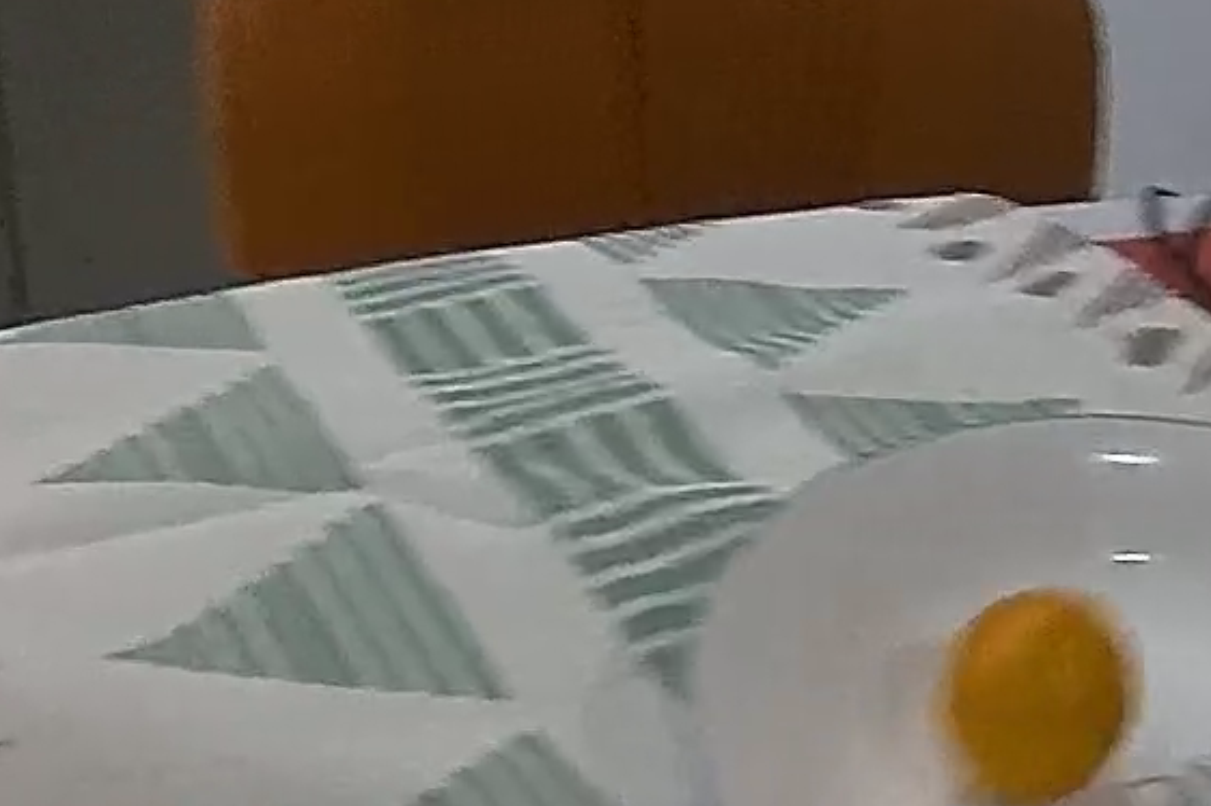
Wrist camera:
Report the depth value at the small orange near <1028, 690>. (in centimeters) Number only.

27.9

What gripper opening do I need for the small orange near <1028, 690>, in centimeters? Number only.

3.6

